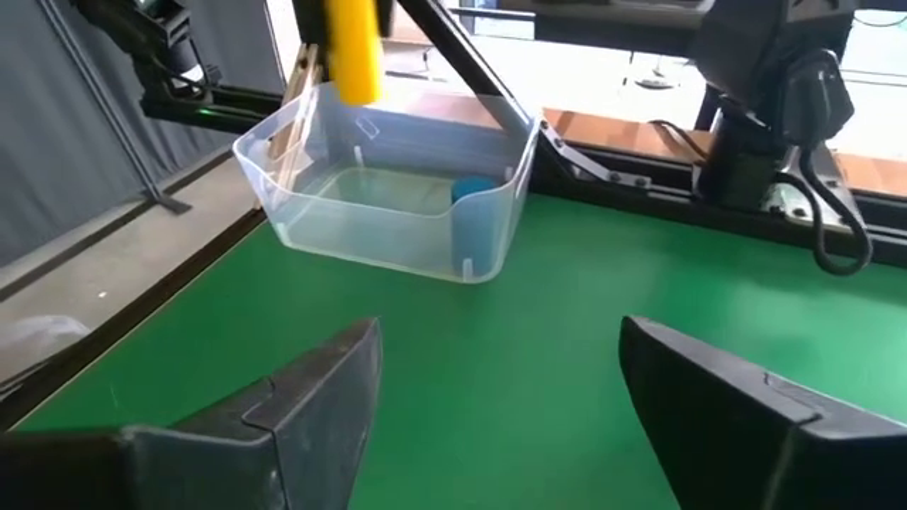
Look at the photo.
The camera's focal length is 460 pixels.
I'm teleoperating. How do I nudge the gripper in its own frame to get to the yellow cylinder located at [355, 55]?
left by 7.2 cm, then up by 7.1 cm, then forward by 18.4 cm

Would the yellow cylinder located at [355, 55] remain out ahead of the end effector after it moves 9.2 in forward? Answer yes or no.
no

